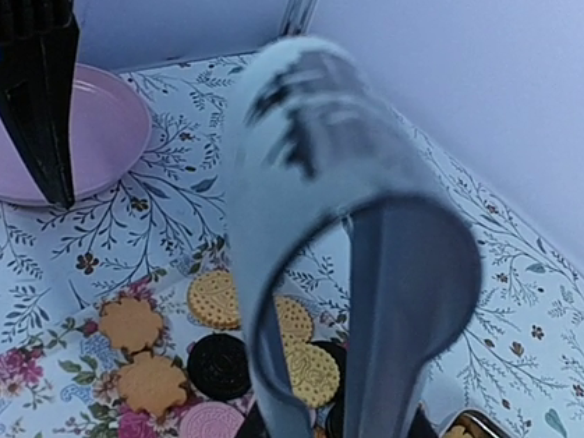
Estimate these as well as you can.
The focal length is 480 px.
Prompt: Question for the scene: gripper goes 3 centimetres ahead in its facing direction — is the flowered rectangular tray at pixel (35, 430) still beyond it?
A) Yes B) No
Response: A) Yes

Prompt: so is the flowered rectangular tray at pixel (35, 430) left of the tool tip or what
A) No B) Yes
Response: B) Yes

